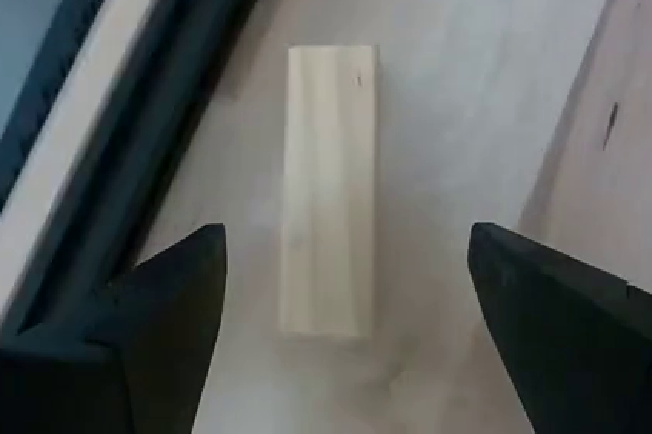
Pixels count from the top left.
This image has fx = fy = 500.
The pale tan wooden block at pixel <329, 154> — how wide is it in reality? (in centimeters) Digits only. 2.2
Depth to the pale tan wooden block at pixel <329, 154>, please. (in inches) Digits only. 4.9
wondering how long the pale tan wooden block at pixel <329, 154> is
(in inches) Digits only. 2.8
